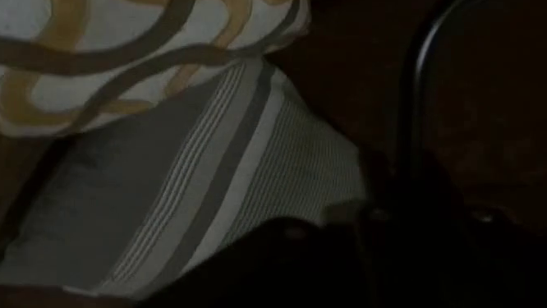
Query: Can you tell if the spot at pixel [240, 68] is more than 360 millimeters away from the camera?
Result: yes
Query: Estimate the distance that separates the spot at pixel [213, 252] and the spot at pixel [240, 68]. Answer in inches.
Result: Close to 8.1 inches.
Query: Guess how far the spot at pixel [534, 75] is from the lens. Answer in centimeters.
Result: That's 64.8 centimeters.
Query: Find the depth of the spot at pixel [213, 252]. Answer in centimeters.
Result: Estimated at 67.1 centimeters.
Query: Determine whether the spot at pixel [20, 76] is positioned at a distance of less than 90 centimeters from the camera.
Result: yes
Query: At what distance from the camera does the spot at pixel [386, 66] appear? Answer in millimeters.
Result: It's 666 millimeters away.
